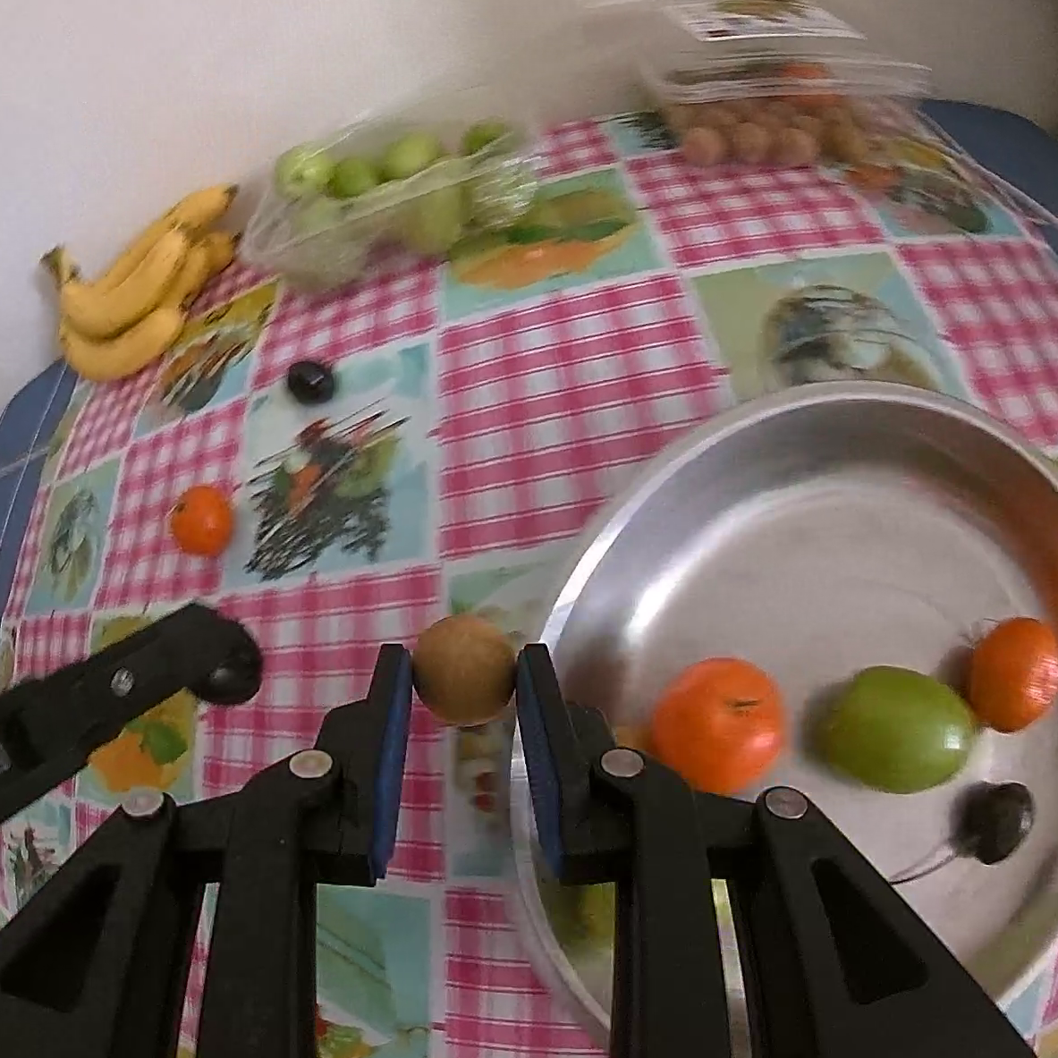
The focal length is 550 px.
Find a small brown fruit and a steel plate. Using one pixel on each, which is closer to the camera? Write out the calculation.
Small brown fruit: pixel (461, 657), depth ≈ 12.3 cm
Steel plate: pixel (825, 532), depth ≈ 16.2 cm
Compare the depths: 12.3 < 16.2
Closer to the camera: small brown fruit
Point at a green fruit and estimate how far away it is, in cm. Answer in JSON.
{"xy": [412, 153], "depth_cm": 30.4}
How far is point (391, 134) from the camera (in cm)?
31.6
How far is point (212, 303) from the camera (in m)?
0.396
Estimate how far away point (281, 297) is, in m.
0.353
